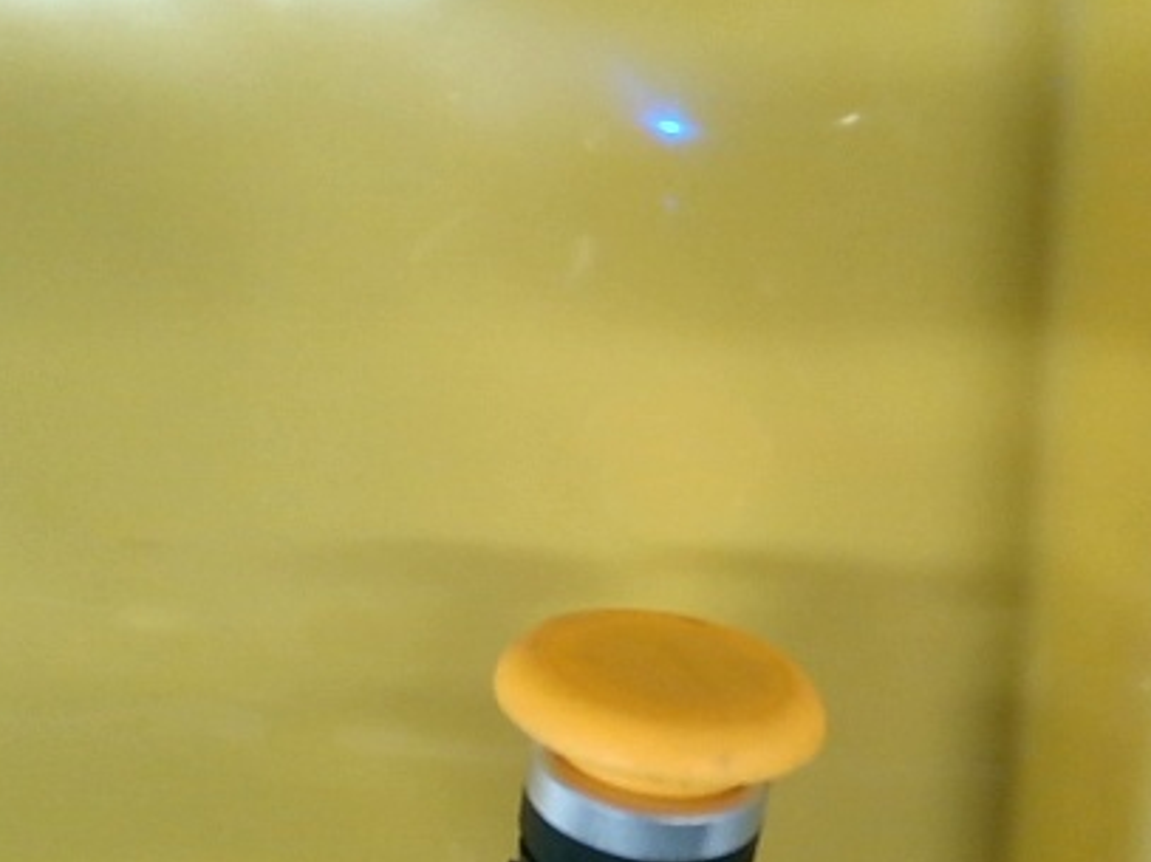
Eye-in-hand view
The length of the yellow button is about 3.8 centimeters.
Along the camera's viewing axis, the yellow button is 12.4 centimeters out.
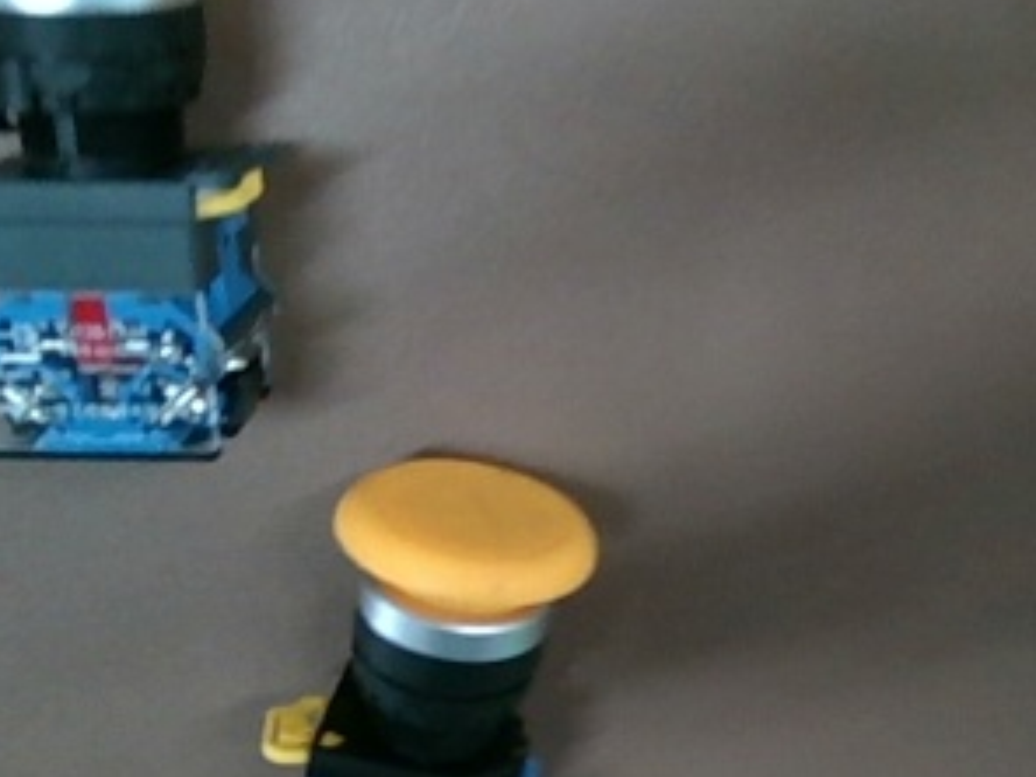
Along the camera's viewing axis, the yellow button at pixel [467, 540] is 19.7 centimeters out.
